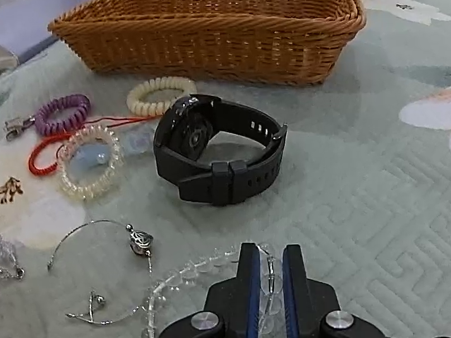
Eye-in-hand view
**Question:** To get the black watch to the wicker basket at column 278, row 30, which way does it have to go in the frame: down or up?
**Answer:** up

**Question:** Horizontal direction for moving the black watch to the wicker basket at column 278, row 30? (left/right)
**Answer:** right

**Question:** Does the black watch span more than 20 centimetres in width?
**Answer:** no

